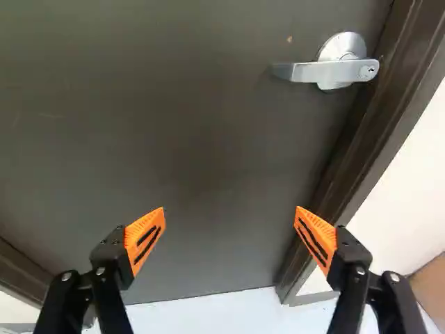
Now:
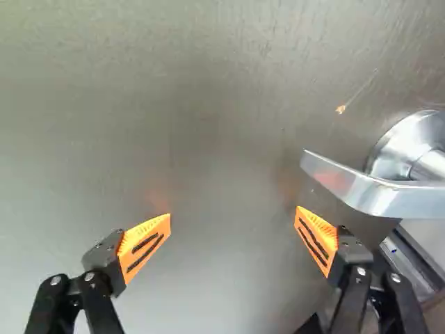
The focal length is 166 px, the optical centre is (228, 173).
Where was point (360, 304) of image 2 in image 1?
on the gripper
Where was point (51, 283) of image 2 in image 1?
on the gripper
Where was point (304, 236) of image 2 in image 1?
on the gripper
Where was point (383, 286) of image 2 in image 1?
on the gripper
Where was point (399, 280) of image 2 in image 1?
on the gripper
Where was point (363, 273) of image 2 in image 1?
on the gripper
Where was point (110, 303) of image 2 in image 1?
on the gripper
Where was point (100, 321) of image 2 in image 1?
on the gripper
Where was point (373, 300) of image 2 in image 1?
on the gripper
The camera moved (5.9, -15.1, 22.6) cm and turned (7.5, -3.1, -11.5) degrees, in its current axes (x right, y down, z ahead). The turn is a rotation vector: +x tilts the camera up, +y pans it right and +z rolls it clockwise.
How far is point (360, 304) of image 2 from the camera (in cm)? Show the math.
Match in image 1: it moves with the camera, so can't triangulate
Estimated depth: about 8.4 cm
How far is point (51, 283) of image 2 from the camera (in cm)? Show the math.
Match in image 1: it moves with the camera, so can't triangulate
Estimated depth: about 9.5 cm
